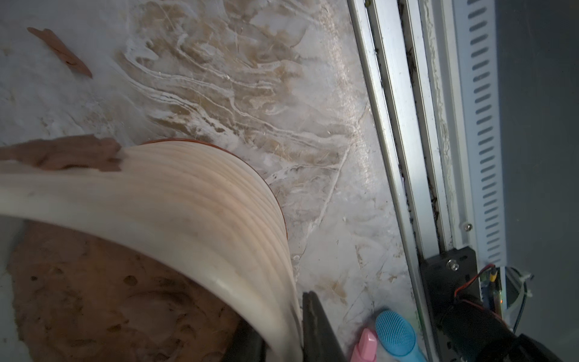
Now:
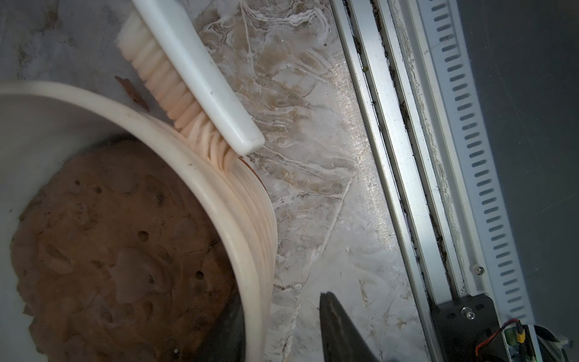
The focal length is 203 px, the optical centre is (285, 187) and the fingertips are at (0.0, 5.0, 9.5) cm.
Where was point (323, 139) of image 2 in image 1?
[317, 101]
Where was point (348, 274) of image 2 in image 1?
[345, 241]
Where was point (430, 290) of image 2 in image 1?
[420, 247]
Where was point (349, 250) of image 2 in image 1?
[345, 219]
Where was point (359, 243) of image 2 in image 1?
[356, 212]
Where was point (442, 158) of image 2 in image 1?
[447, 117]
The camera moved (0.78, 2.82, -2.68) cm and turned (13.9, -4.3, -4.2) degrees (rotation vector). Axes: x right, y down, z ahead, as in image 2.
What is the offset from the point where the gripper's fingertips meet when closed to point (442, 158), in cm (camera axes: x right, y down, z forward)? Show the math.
Same point in image 1: (447, 117)
Lens distortion: small
Corrected for the turn = (447, 117) rotated by (-13.9, 4.3, 4.2) degrees = (468, 179)
Disparity in x = 468 - 442 = 26 px
Pixels from centre = 468 - 285 = 183 px
Depth = (focal length · move right - pixels from centre · move ahead) / disparity = (203 · 0.78 - 183 · (-2.68)) / 26 = (158.34 - (-490.44)) / 26 = 648.78 / 26 = 25.0 cm
Right of the camera ≈ 19.4 cm
Down from the camera ≈ -3.4 cm
From the fingertips = (right, down, depth) - fingertips = (19.4, -3.4, 25.0) - (0.0, 5.0, 9.5) = (19.4, -8.4, 15.5) cm
Between the fingers? no
